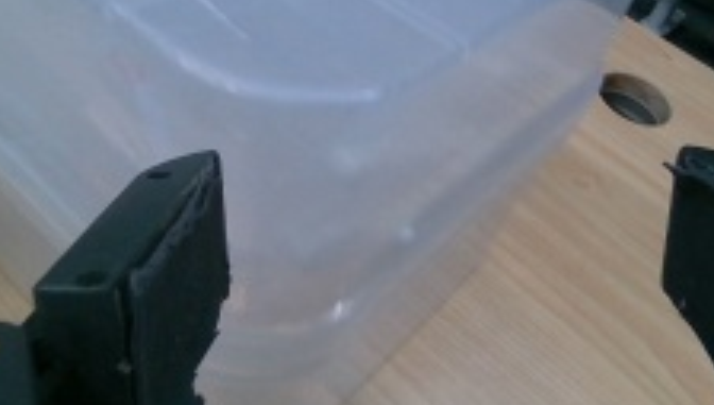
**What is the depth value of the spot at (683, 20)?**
~177.3 centimetres.

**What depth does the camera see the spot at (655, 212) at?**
~36.7 centimetres.

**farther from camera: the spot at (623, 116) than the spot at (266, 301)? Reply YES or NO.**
YES.

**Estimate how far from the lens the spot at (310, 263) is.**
~16.4 centimetres.

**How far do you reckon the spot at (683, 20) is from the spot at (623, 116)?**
~159.2 centimetres.

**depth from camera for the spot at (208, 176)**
~9.0 centimetres.

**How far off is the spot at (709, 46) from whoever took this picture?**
~172.1 centimetres.

